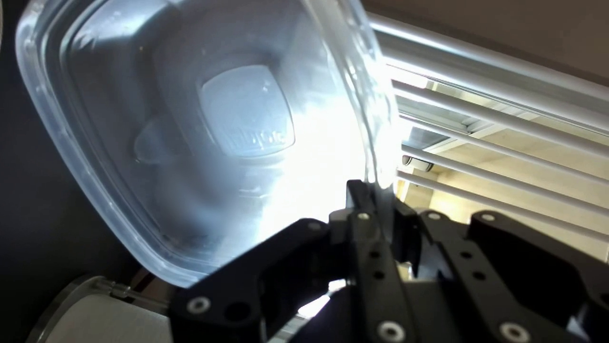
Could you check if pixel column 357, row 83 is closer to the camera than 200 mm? yep
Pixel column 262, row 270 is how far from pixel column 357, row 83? 83 mm
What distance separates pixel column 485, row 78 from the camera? 838 mm
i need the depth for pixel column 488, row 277 90 mm
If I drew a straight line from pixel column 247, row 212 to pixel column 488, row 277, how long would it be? 173 mm
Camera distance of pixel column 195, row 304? 87 mm
